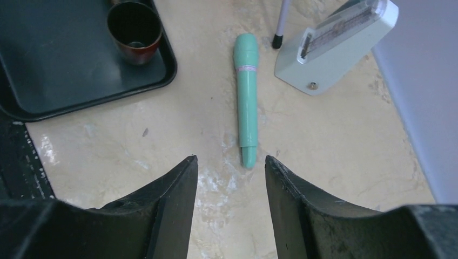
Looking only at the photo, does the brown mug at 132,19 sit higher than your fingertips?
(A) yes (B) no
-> (A) yes
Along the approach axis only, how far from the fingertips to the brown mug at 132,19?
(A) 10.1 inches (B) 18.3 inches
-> (A) 10.1 inches
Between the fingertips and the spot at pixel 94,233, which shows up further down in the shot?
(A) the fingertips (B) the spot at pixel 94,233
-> (B) the spot at pixel 94,233
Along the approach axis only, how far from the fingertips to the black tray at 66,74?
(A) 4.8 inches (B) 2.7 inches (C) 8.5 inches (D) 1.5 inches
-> (C) 8.5 inches
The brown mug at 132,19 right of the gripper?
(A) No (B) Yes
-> (A) No
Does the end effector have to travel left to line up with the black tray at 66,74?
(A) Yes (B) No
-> (A) Yes
